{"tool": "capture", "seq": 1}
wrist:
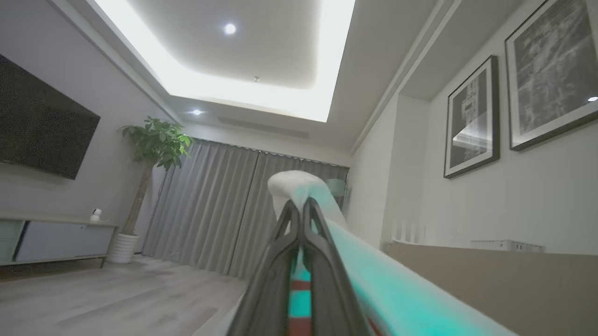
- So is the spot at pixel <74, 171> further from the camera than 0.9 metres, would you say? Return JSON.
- {"estimate": true}
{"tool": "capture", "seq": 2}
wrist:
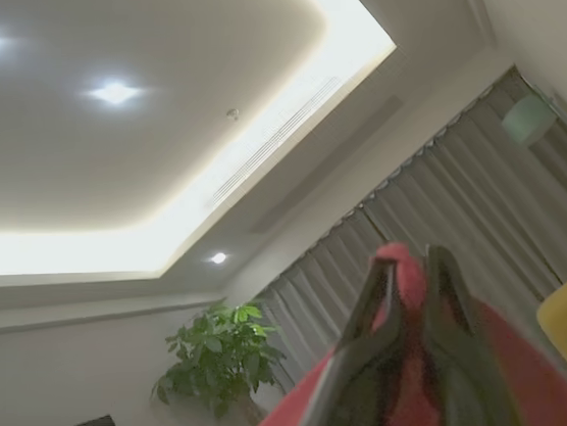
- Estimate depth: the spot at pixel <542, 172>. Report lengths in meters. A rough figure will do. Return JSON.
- {"estimate_m": 3.2}
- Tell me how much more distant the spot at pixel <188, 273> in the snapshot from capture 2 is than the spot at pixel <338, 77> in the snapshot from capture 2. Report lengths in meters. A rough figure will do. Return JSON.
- {"estimate_m": 0.9}
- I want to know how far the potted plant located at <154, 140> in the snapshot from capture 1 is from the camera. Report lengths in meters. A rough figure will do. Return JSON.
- {"estimate_m": 2.9}
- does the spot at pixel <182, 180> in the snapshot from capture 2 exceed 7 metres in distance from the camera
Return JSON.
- {"estimate": false}
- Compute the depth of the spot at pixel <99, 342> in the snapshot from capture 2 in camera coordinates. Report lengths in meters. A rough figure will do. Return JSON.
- {"estimate_m": 3.3}
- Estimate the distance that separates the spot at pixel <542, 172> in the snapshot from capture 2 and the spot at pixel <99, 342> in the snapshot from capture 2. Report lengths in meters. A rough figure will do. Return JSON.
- {"estimate_m": 3.0}
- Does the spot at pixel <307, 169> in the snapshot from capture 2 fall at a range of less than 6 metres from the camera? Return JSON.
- {"estimate": true}
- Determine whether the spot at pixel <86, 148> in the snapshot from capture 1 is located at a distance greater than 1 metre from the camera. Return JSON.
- {"estimate": true}
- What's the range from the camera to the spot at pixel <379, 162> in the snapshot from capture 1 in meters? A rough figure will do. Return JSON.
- {"estimate_m": 2.1}
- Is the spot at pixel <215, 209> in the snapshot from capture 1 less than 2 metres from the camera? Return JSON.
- {"estimate": false}
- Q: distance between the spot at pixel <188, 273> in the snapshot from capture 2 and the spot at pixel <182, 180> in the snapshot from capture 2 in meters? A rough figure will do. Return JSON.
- {"estimate_m": 1.0}
